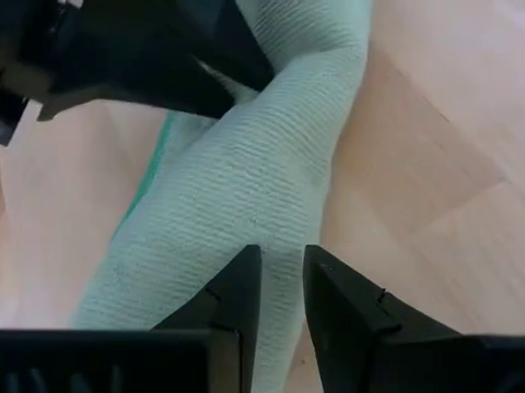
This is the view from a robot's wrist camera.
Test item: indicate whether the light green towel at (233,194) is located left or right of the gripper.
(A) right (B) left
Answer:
B
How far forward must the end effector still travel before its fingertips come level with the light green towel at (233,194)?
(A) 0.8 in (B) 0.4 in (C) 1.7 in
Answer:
A
